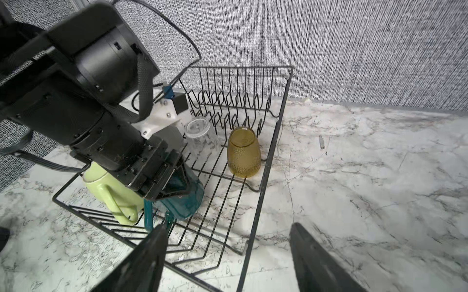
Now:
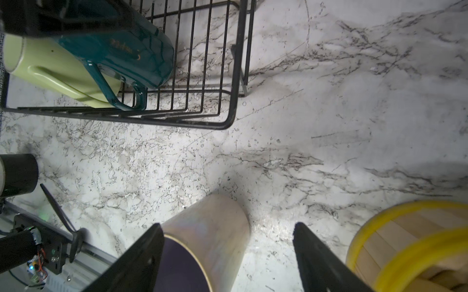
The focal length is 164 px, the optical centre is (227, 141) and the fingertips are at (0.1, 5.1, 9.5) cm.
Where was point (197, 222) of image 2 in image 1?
out of view
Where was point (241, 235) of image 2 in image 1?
out of view
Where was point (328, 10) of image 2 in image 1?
[305, 212]
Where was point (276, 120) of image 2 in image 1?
[263, 289]
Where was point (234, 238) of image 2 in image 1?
out of view
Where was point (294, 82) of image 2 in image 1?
[281, 258]
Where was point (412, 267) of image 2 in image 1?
out of view
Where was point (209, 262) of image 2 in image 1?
out of view
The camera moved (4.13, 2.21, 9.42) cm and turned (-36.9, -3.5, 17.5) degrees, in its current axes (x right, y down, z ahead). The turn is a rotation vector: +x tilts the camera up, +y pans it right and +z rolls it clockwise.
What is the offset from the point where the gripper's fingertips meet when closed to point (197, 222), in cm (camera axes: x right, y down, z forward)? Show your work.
In image 1: out of view, so can't triangulate
Depth ≈ 15.8 cm
Right of the camera ≈ -3.0 cm
Down from the camera ≈ 7.3 cm
Offset = (right, down, depth) - fingertips = (-3.0, 7.3, 15.8) - (0.1, 5.1, 9.5) = (-3.1, 2.2, 6.3) cm
Is that point where the fingertips would close? no
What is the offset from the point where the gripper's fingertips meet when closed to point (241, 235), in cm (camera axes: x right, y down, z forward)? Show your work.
In image 1: out of view, so can't triangulate
Depth ≈ 19.2 cm
Right of the camera ≈ 1.6 cm
Down from the camera ≈ 10.3 cm
Offset = (right, down, depth) - fingertips = (1.6, 10.3, 19.2) - (0.1, 5.1, 9.5) = (1.5, 5.2, 9.7) cm
Is that point where the fingertips would close? no
